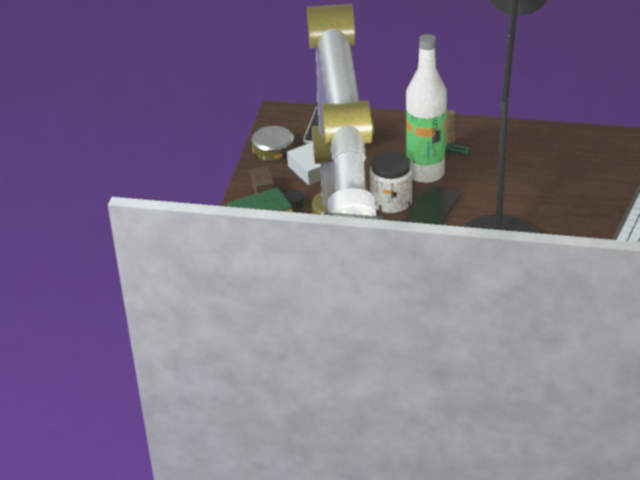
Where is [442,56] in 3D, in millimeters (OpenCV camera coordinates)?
(440, -659, 4836)

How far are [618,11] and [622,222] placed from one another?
8.963 feet

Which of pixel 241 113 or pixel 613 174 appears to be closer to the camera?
pixel 613 174

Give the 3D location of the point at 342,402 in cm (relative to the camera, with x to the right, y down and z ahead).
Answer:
(3.6, 25.9, 214.8)

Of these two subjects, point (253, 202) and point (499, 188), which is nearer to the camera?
point (499, 188)

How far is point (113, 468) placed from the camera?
10.996 feet

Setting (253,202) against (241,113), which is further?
(241,113)

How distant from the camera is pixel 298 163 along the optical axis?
265.4 cm

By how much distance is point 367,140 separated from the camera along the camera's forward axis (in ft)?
7.189

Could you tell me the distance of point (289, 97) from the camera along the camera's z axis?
4.660m

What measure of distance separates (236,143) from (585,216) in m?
2.081

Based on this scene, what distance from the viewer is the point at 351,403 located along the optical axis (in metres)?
2.145

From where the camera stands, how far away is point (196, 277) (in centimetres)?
203.8

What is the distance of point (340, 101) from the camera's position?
7.188 ft

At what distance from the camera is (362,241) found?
1.934 m

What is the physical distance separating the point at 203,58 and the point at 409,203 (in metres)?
2.460

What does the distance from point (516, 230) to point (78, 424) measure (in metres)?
1.480

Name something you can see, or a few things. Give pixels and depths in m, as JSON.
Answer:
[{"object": "cap", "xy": [295, 198], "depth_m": 2.586}, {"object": "block", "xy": [261, 179], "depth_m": 2.602}]
